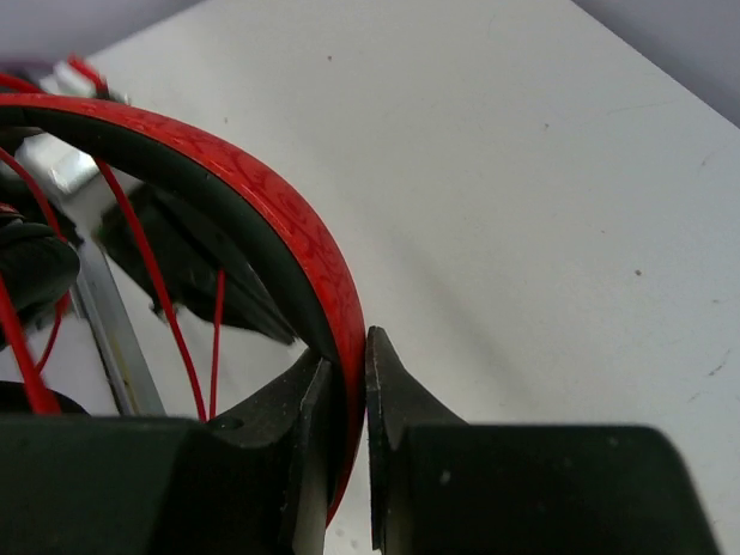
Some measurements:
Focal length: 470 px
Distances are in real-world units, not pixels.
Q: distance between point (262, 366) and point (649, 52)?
The distance is about 60.9 cm.

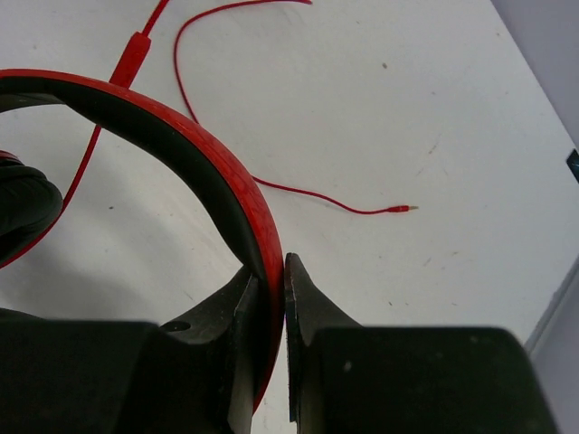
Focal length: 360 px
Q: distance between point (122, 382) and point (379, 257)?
The distance is about 36.8 cm.

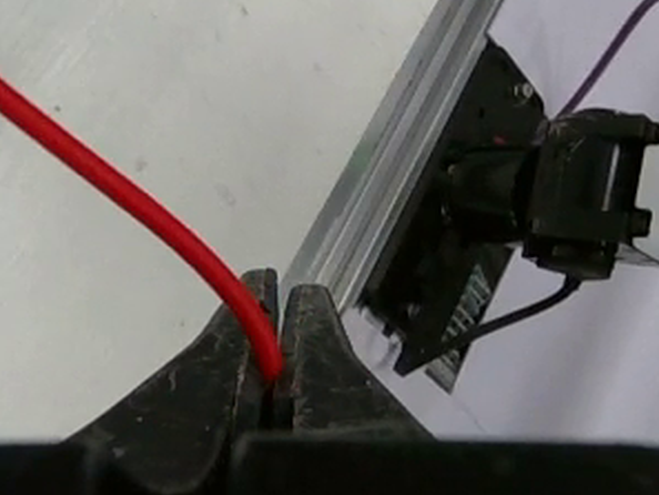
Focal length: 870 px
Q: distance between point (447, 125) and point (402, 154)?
The distance is about 3.6 cm.

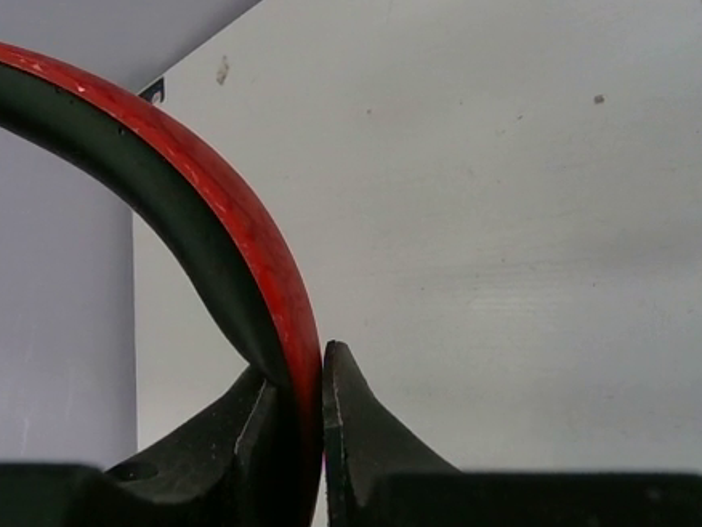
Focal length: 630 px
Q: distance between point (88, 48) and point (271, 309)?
The distance is about 78.4 cm.

